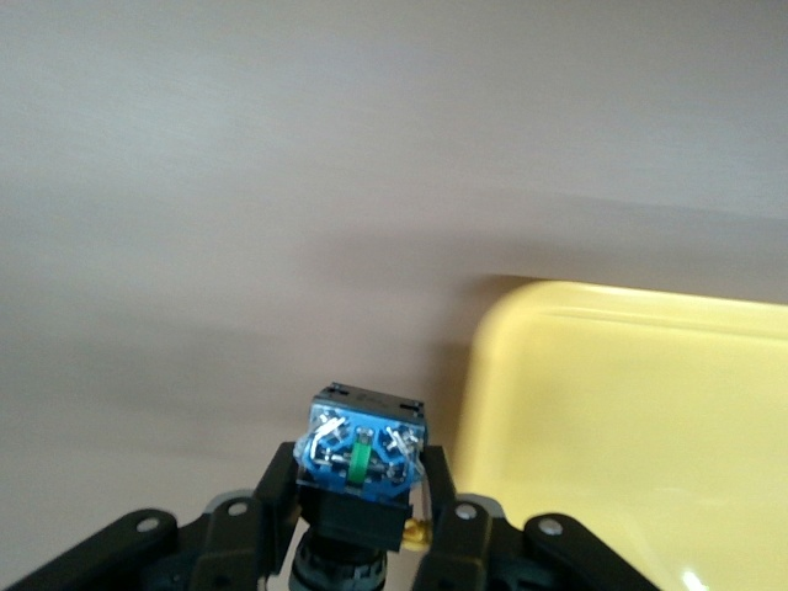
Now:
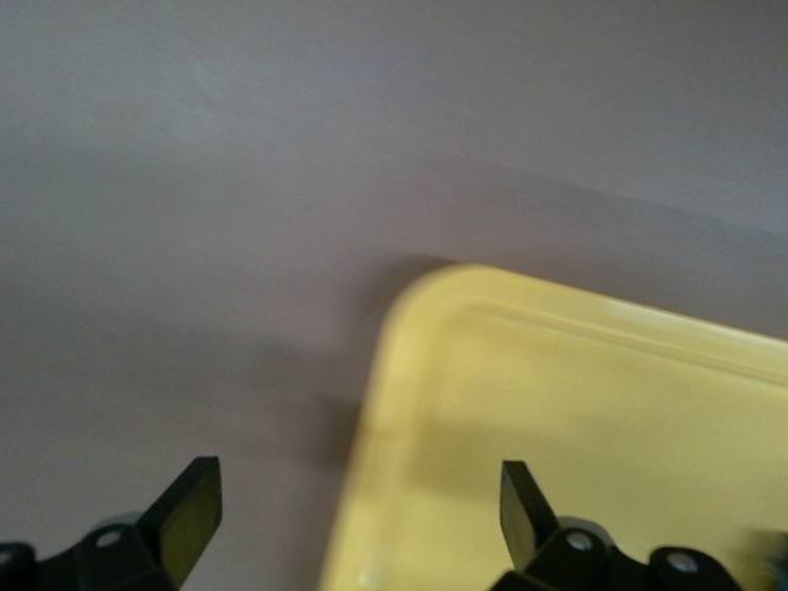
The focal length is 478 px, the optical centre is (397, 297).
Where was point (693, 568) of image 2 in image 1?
on the gripper
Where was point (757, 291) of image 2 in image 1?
[768, 264]
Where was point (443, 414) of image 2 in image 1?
[525, 403]
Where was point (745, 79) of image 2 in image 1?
[741, 96]
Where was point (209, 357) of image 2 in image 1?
[318, 385]
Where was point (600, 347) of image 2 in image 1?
[648, 328]
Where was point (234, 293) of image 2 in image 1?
[335, 327]
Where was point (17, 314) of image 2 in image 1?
[138, 373]
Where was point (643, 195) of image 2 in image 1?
[670, 199]
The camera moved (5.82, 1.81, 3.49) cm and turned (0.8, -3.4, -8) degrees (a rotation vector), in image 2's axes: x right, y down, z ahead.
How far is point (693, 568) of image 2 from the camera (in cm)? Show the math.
Same point in image 1: it moves with the camera, so can't triangulate
Depth ≈ 9.3 cm
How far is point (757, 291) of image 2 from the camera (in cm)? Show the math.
Same point in image 1: (768, 264)
Lens distortion: small
With the camera's turn undone = (768, 264) rotated by (-0.8, 3.4, 8) degrees = (816, 326)
Disparity in x = 816 - 757 = 59 px
Pixels from centre = 816 - 397 = 419 px
Depth = (focal length · move right - pixels from centre · move ahead) / disparity = (478 · 5.82 - 419 · 3.49) / 59 = (2781.96 - 1462.31) / 59 = 1319.65 / 59 = 22.4 cm
